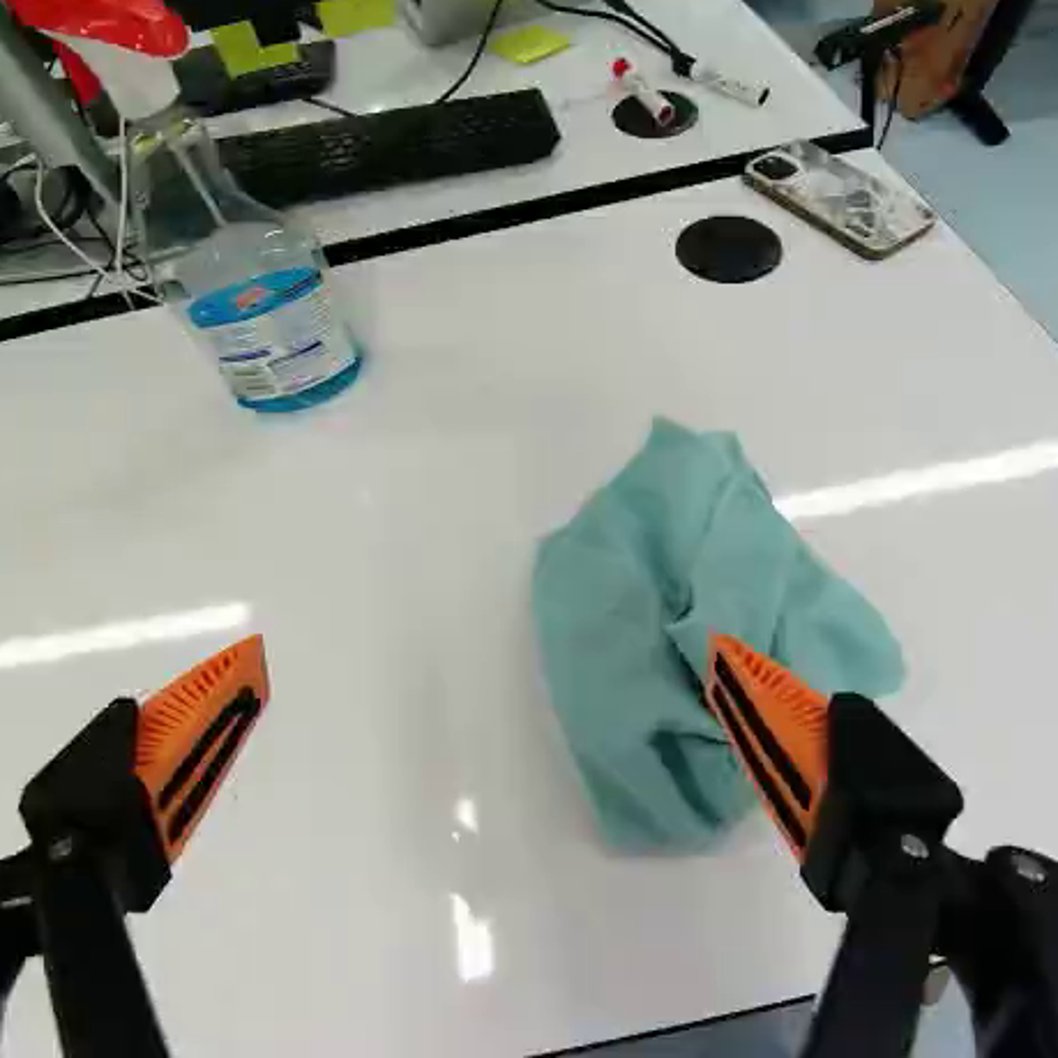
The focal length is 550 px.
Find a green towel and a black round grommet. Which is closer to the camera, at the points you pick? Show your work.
Green towel: pixel (681, 552), depth ~ 31.7 cm
Black round grommet: pixel (722, 250), depth ~ 48.7 cm
Comparison: 31.7 < 48.7
Closer: green towel
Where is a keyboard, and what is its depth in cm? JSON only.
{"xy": [337, 157], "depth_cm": 56.1}
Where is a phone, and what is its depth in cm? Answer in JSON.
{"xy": [870, 215], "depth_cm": 47.7}
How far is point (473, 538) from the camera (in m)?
0.377
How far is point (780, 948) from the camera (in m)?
0.254
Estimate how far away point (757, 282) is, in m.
0.468
